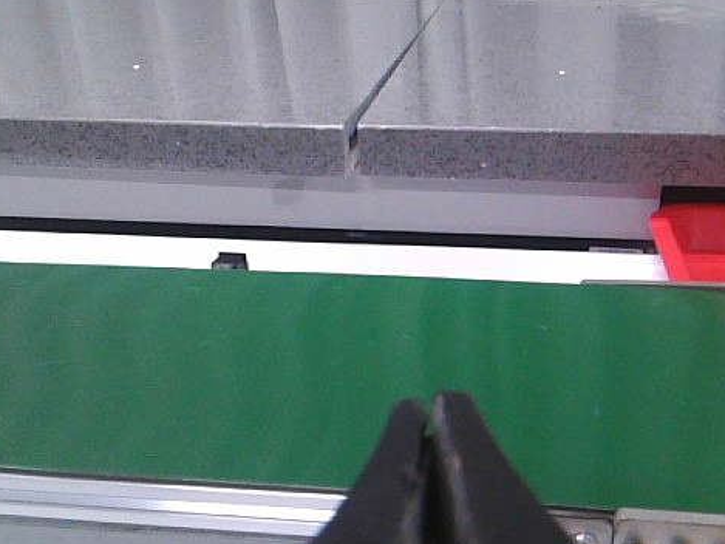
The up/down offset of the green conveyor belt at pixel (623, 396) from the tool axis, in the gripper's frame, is 9.0 cm down.
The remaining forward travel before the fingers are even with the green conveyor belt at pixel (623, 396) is 16.4 cm.
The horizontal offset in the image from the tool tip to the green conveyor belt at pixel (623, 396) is 7.4 cm to the right.
